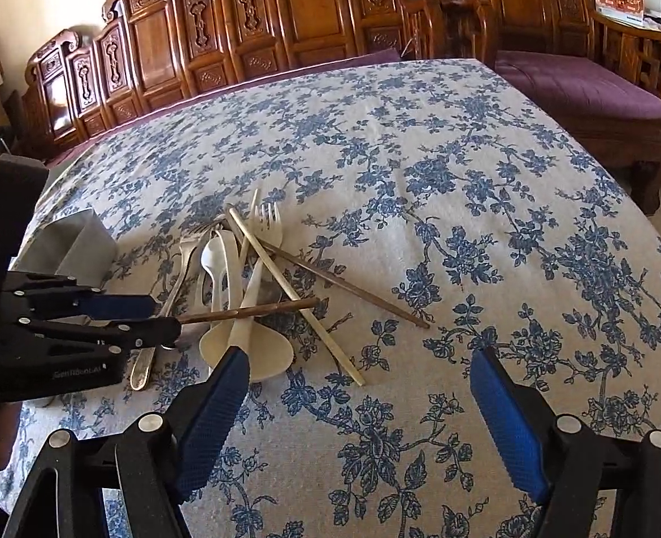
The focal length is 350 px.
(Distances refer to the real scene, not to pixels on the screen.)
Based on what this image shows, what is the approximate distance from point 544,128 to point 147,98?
5.082 ft

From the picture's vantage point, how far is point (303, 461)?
0.162 meters

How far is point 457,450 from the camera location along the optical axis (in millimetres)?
148

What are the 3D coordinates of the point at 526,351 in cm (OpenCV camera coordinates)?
(11.2, 4.9, 17.4)

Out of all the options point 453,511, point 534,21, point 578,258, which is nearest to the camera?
point 453,511

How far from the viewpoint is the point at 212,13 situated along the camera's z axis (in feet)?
3.487

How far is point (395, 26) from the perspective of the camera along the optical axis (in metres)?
1.049

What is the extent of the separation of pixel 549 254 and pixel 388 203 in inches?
5.48

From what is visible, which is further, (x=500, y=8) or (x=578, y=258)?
(x=500, y=8)

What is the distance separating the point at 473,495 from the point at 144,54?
5.658 feet

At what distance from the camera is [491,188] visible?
0.923ft

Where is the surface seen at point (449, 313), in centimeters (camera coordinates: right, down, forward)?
(7.3, 2.8, 20.6)

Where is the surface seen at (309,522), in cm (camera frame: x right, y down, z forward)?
(-1.3, 12.4, 13.8)

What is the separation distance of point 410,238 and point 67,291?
0.825 ft

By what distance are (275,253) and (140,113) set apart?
4.949 ft

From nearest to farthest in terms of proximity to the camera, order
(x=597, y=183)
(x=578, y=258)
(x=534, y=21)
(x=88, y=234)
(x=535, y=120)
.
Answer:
(x=578, y=258)
(x=597, y=183)
(x=88, y=234)
(x=535, y=120)
(x=534, y=21)

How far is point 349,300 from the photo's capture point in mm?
230

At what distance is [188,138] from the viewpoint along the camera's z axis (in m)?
0.532

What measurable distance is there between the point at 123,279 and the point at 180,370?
144 mm

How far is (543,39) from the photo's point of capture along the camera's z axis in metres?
0.954

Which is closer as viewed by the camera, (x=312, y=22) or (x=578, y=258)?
(x=578, y=258)

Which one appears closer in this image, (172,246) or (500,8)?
(172,246)

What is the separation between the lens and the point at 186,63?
118.5 centimetres
